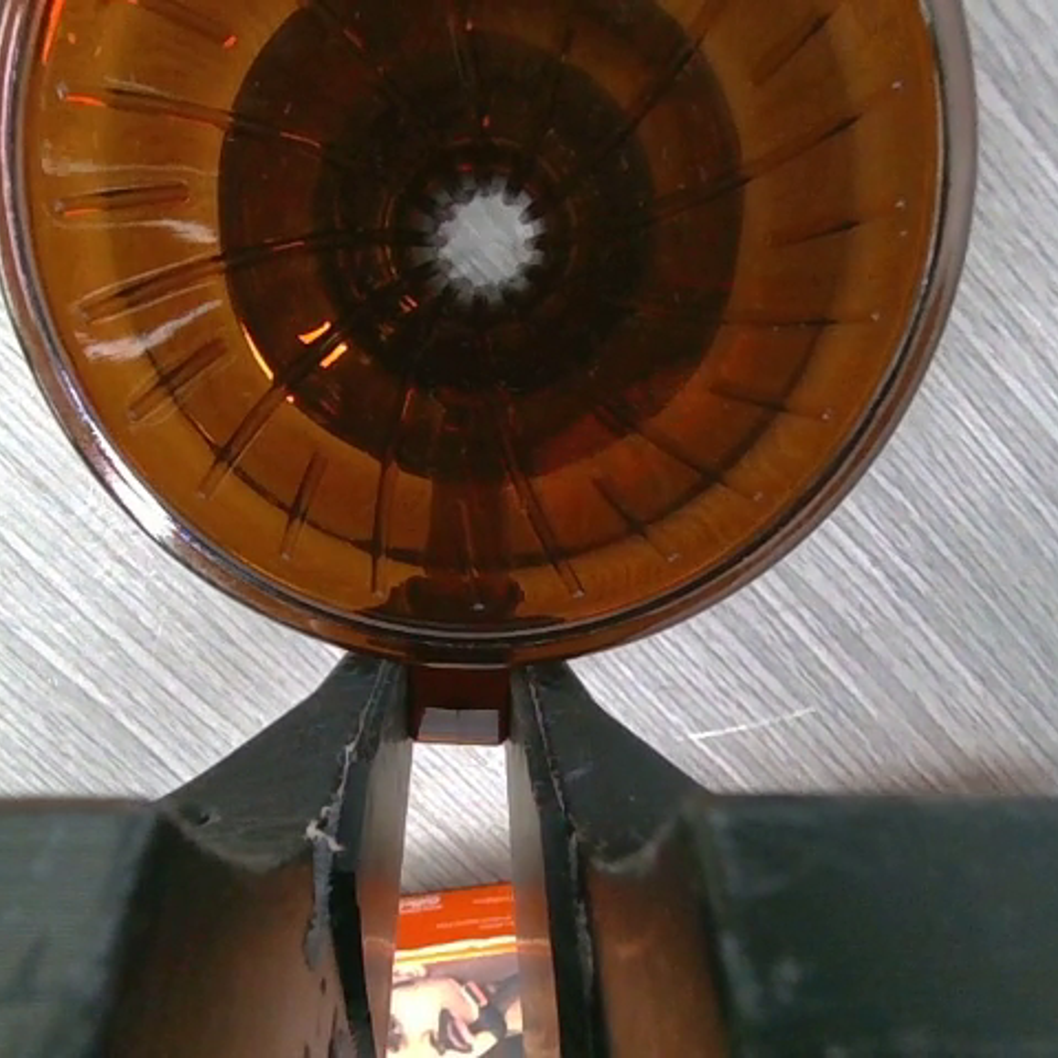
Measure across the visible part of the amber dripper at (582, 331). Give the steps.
Actual size ~ 10.5 cm
Edge pixels: (20, 331), (937, 331)
Size in the image = 937 - 20 = 917 px
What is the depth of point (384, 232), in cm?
17.4
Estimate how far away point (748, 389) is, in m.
0.130
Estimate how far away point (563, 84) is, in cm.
16.3
